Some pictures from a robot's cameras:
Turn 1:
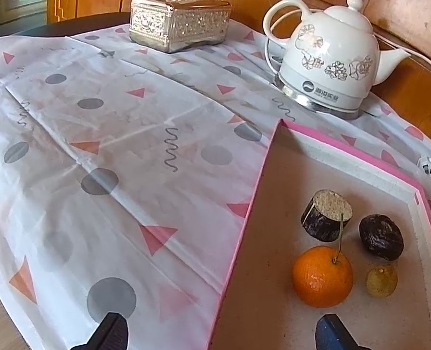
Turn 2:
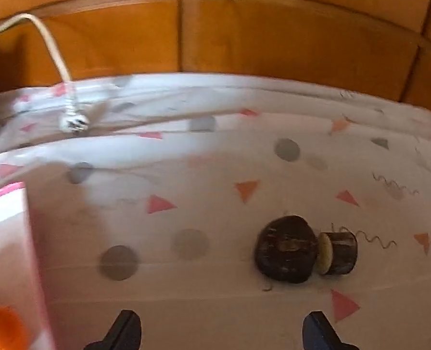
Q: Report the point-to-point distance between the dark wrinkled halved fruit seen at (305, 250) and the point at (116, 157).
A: Best guess: 19.8 centimetres.
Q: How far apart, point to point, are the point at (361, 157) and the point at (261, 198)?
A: Approximately 15.7 centimetres.
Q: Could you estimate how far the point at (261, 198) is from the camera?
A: The camera is 26.6 centimetres from the point at (261, 198).
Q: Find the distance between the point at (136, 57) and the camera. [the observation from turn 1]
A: About 45.2 centimetres from the camera.
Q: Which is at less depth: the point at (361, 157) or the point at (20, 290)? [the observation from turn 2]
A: The point at (20, 290) is closer.
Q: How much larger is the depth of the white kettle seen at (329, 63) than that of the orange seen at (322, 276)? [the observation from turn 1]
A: Around 22.2 centimetres, I think.
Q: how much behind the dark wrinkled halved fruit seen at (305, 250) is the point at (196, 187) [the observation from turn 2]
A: by 7.3 centimetres
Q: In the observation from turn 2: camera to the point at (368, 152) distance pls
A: 33.5 centimetres from the camera.
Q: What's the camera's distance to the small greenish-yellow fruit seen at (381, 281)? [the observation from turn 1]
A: Roughly 17.8 centimetres.
